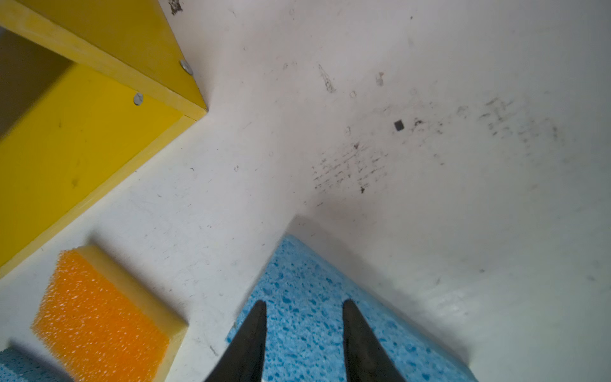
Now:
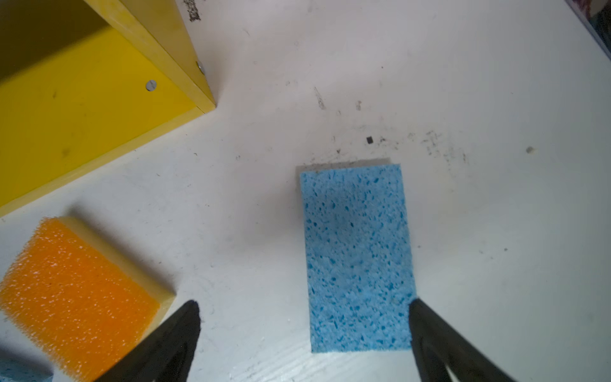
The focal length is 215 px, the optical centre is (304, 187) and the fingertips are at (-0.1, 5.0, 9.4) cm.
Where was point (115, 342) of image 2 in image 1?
[131, 378]
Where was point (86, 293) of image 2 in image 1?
[102, 326]
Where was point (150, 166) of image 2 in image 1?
[151, 187]
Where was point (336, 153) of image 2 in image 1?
[353, 150]
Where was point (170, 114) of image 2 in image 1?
[160, 128]
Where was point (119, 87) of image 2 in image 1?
[111, 107]
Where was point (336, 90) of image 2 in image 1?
[348, 63]
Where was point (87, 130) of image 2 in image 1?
[90, 157]
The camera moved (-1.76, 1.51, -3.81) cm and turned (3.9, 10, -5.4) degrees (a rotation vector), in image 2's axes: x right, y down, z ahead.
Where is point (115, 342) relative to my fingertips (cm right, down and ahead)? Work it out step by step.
In image 1: (131, 378)
Lens distortion: small
With the camera's turn undone = (131, 378) rotated by (-3.9, -10, 5.4) degrees = (16, 425)
Shift in x = 16 - 115 = -99 px
Pixels from centre = 16 - 304 = -288 px
Depth = (focal length * move right - pixels from centre * move ahead) / shift = (215 * (-1.76) - (-288) * (-3.81)) / (-99) = (-378.4 - 1097.28) / (-99) = -1475.68 / (-99) = 14.9 cm
Right of the camera: about -13.2 cm
Down from the camera: about 10.1 cm
Offset = (right, down, depth) - fingertips = (-13.2, 10.1, 14.9) - (-0.1, 5.0, 9.4) = (-13.1, 5.1, 5.5) cm
Between the fingers? no
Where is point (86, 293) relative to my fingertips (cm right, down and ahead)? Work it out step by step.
In image 1: (102, 326)
Lens distortion: small
With the camera's turn undone = (102, 326) rotated by (-3.9, -10, 5.4) degrees = (-17, 356)
Shift in x = -17 - 86 = -103 px
Pixels from centre = -17 - 304 = -321 px
Depth = (focal length * move right - pixels from centre * move ahead) / shift = (215 * (-1.76) - (-321) * (-3.81)) / (-103) = (-378.4 - 1223.01) / (-103) = -1601.41 / (-103) = 15.5 cm
Right of the camera: about -15.8 cm
Down from the camera: about 7.1 cm
Offset = (right, down, depth) - fingertips = (-15.8, 7.1, 15.5) - (-0.1, 5.0, 9.4) = (-15.7, 2.1, 6.1) cm
Between the fingers? no
